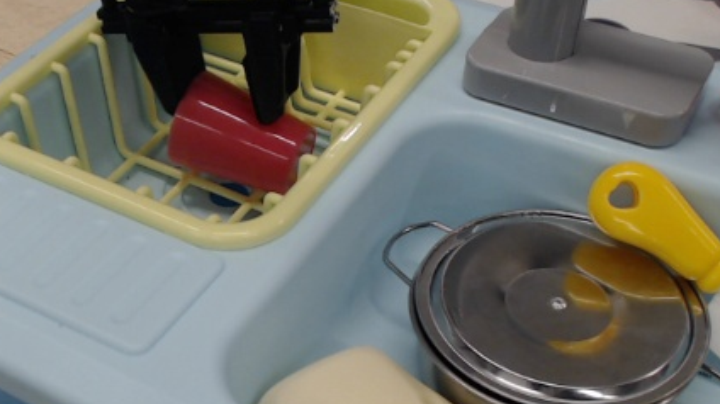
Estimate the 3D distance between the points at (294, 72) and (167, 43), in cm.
5.4
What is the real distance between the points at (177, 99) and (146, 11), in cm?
4.1
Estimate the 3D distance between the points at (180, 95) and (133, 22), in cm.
4.1
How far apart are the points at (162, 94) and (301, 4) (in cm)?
7.2
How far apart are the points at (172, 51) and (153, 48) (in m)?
0.02
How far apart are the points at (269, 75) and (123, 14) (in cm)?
6.4
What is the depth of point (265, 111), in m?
0.42
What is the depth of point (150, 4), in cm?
41.3
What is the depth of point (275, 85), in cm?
40.9
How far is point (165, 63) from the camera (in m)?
0.42
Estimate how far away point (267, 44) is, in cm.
39.7
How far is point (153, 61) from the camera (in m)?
0.42
